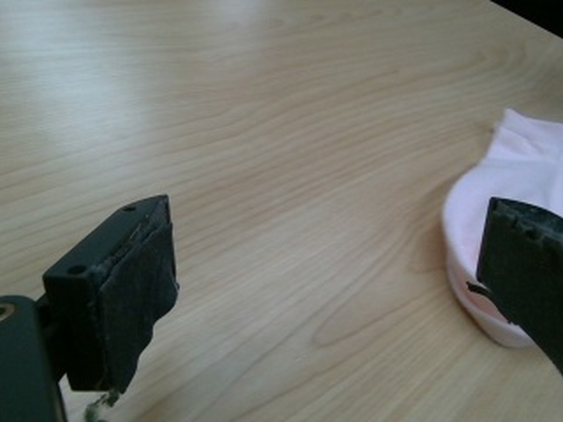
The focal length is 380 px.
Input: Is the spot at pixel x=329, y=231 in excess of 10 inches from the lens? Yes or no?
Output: no
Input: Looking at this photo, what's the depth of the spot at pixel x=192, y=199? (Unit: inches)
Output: 6.5 inches
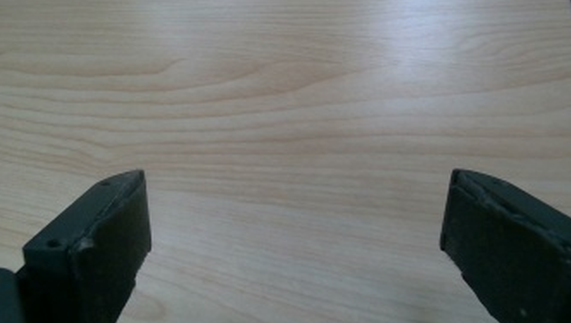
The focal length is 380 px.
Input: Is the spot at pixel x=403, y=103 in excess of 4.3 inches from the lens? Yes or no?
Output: yes
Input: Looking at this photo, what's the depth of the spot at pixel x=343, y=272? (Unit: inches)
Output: 5.0 inches
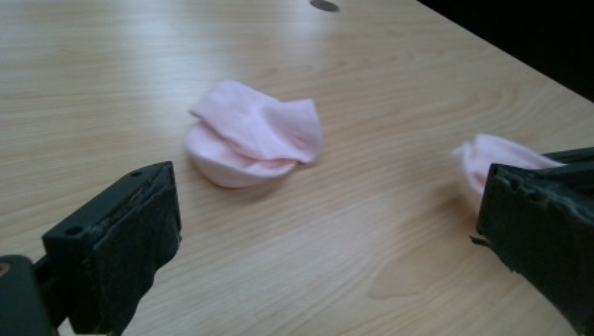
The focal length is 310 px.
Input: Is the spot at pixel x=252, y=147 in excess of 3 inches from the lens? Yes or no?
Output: yes
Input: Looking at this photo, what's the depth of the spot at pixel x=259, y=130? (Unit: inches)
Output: 8.6 inches
